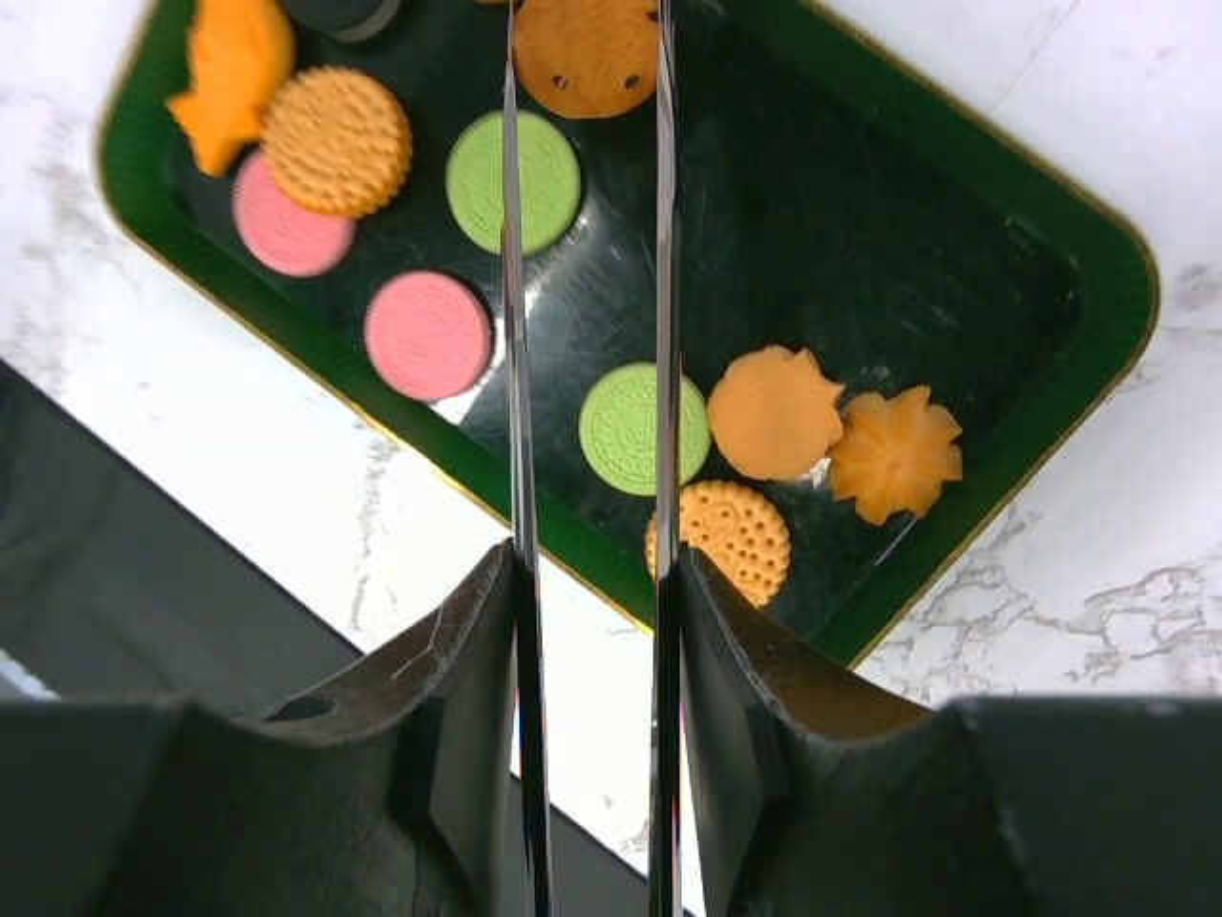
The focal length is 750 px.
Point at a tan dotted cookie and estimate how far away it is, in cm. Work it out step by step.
Location: (337, 134)
Edge pixels: (264, 142), (411, 142)
Size in pixels = 411 - 264 = 147 px
Physical size: about 4.9 cm
Depth = focal length * physical size / size in pixels = 750 * 4.9 / 147 = 25.0 cm
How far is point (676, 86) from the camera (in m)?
0.231
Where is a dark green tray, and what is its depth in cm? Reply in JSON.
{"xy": [867, 230], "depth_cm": 23.1}
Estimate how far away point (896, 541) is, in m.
0.248
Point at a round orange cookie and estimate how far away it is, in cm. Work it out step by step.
Location: (774, 419)
Edge pixels: (729, 366), (819, 457)
Size in pixels = sqrt((819 - 729)^2 + (457 - 366)^2) = 128 px
Physical size: about 4.0 cm
Depth = focal length * physical size / size in pixels = 750 * 4.0 / 128 = 23.4 cm
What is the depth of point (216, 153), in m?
0.259
